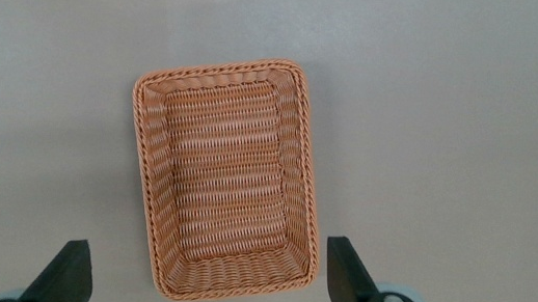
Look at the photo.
**the basket at pixel (223, 131) how wide
No need to be exact.**
Roughly 10 in

